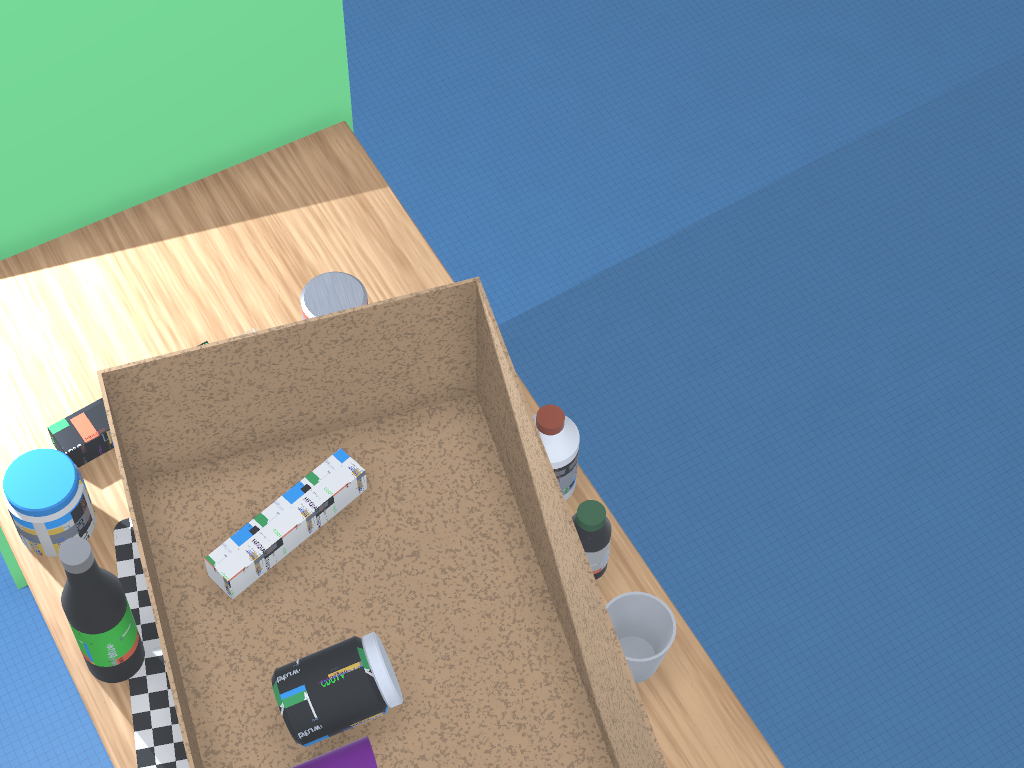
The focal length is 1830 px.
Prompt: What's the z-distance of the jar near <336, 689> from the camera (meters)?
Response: about 1.78 metres

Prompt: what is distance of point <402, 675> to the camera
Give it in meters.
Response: about 1.88 metres

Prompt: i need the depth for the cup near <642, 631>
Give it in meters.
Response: about 1.90 metres

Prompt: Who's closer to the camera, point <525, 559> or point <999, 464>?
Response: point <525, 559>

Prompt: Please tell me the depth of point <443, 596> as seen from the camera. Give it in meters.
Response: about 1.94 metres

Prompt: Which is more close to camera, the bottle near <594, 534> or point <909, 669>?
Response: the bottle near <594, 534>

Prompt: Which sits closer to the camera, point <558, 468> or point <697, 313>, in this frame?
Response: point <558, 468>

